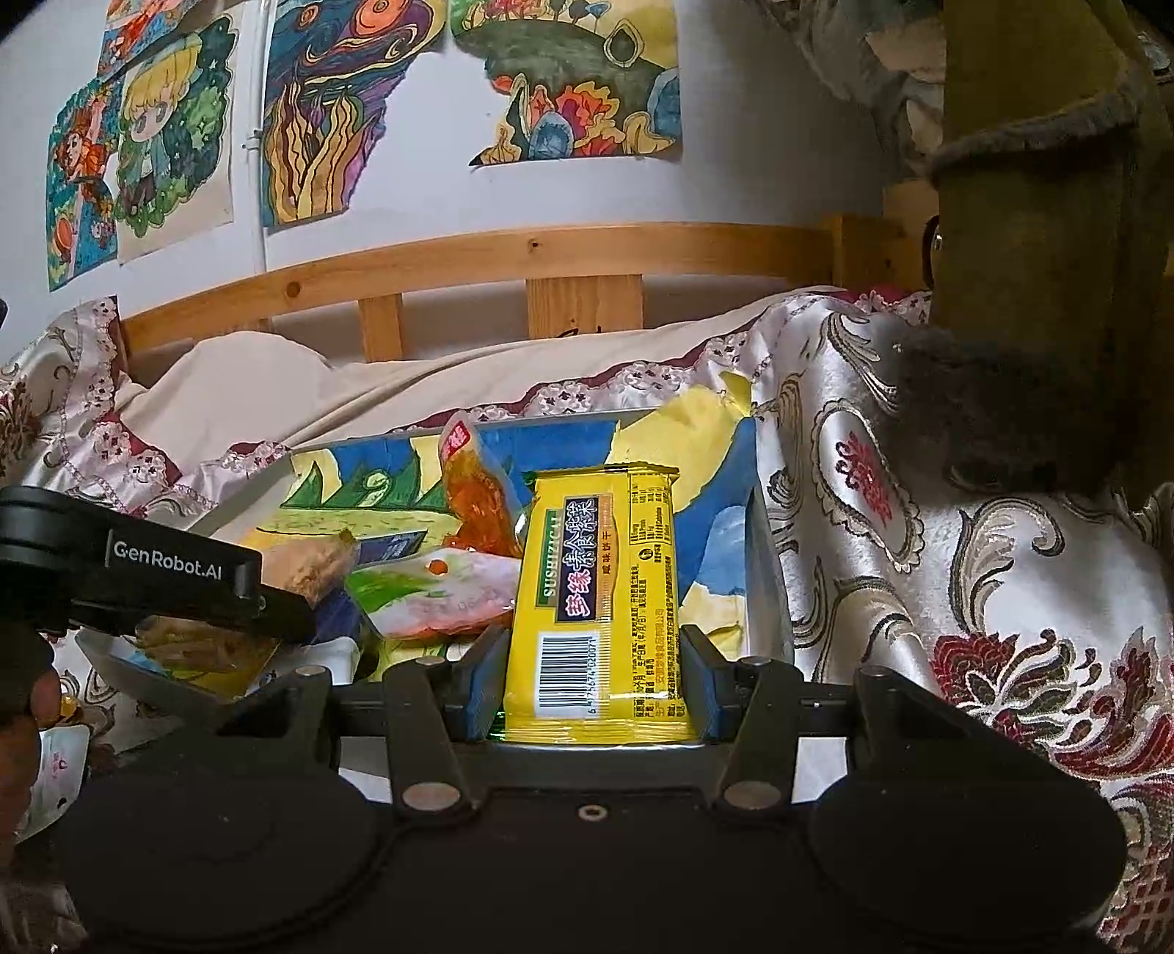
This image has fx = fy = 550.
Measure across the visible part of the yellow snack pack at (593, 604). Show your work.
Real size ≈ 4.4 cm
Edges: (517, 607), (676, 601)
Size in pixels = √((676 - 517)² + (607 - 601)²) = 159 px
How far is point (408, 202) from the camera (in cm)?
54.8
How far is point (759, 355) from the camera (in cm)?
37.9
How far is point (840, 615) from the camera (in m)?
0.181
